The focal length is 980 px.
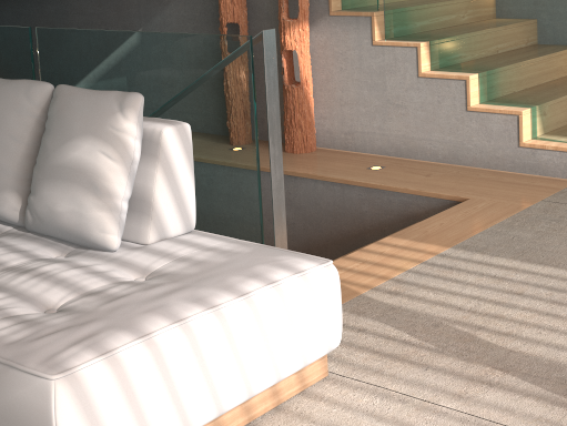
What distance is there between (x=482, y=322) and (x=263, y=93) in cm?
334

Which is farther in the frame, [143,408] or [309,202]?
[309,202]

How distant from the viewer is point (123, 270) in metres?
3.00

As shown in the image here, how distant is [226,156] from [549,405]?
5.12 ft

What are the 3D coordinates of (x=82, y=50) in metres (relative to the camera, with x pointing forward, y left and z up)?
(4.23, 0.86, 0.70)

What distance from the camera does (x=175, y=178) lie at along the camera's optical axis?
3.25 meters

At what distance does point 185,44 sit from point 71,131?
29.6 inches

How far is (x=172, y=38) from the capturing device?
3.83 metres

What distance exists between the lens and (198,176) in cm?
392

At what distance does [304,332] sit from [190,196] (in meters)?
0.68

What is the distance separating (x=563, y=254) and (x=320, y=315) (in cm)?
147

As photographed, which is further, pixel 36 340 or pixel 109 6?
pixel 109 6

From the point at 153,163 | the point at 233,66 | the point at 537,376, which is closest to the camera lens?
the point at 537,376

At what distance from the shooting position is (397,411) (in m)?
2.86

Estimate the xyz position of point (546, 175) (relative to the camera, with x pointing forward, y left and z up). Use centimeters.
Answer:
(516, -140, 19)

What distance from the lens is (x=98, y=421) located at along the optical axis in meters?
2.38

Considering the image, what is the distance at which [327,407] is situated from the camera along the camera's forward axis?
2.91 m

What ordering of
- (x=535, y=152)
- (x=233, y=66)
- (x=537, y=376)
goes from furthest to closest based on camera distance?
(x=535, y=152) > (x=233, y=66) > (x=537, y=376)

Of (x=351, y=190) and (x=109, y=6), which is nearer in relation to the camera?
(x=351, y=190)

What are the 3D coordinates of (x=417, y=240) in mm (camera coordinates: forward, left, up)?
(4291, -583, -118)

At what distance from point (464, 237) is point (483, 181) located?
0.96 m

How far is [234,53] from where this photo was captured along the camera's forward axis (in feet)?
11.9

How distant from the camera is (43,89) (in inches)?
135
